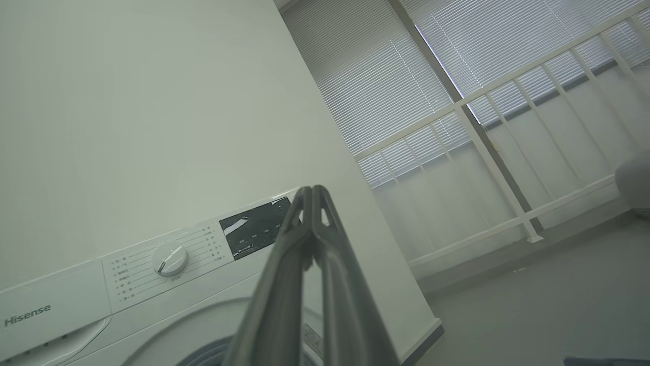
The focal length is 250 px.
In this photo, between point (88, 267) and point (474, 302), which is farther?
point (474, 302)

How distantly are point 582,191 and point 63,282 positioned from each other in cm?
209.8

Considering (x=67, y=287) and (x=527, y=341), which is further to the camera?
(x=527, y=341)

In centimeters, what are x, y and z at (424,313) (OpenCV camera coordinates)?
(50.8, 68.5, 122.6)

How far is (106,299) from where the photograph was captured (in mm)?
363

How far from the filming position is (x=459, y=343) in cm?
106.7

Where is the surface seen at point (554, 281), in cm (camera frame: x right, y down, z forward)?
(104.1, 47.4, 106.4)

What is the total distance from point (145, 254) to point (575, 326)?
53.87 inches

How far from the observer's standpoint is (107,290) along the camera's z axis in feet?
1.206

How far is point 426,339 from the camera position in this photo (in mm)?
1174

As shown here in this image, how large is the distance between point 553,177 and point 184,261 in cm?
179.9

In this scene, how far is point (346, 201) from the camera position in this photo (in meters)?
1.194

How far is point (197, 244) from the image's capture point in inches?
17.47

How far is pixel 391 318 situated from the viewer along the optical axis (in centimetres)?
113.4

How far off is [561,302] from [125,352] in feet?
4.669

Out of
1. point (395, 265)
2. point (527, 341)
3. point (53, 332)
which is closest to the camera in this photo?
point (53, 332)

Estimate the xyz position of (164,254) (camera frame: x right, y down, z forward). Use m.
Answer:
(-0.269, 0.133, 0.416)

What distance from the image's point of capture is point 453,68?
4.850 ft

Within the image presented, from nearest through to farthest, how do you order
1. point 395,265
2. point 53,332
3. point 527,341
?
1. point 53,332
2. point 527,341
3. point 395,265

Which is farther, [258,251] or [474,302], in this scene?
[474,302]

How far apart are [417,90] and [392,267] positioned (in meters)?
1.057

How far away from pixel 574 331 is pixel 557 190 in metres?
0.841

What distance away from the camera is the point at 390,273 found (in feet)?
3.997
